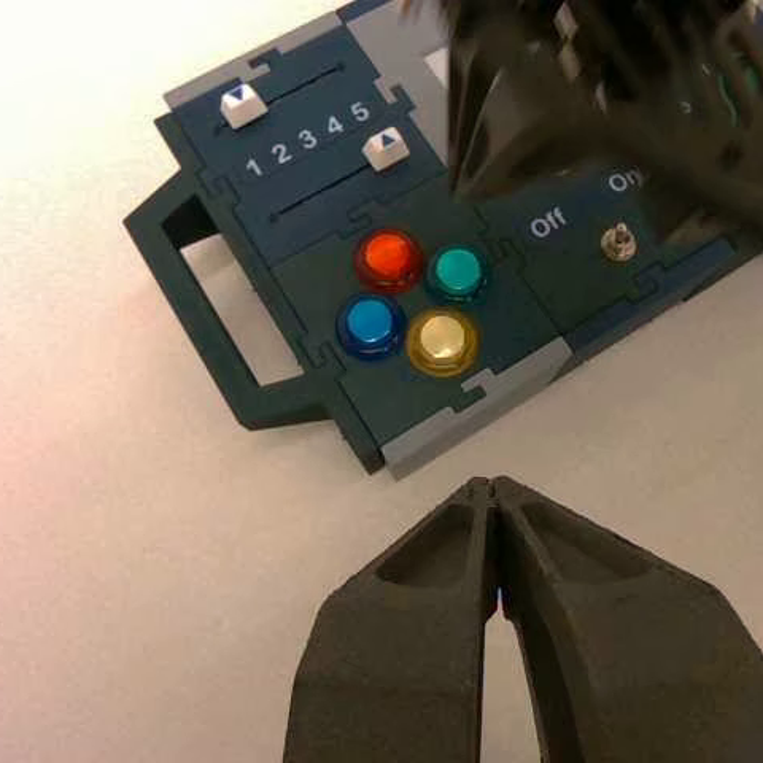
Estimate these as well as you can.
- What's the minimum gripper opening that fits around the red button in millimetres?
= 32
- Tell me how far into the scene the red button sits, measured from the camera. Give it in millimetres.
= 323
